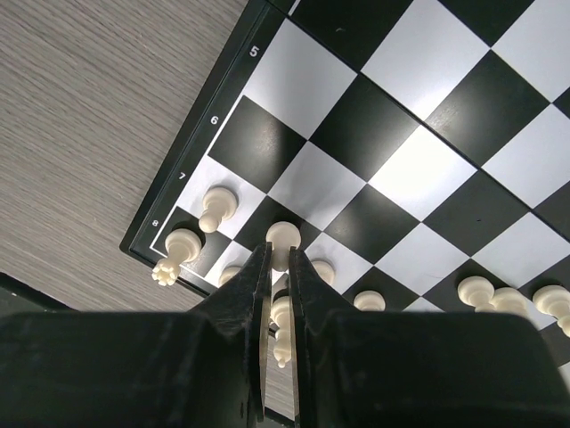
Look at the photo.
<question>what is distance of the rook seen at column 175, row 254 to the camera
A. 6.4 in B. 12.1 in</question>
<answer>A.</answer>
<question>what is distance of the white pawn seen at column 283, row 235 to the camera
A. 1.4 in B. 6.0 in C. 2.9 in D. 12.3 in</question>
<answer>B.</answer>
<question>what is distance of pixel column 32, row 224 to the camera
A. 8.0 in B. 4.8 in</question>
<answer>A.</answer>
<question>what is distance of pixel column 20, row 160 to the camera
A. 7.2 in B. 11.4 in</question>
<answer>A.</answer>
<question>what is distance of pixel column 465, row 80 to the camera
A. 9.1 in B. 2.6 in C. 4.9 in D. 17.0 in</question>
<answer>C.</answer>
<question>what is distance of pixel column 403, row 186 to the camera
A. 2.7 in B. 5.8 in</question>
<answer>B.</answer>
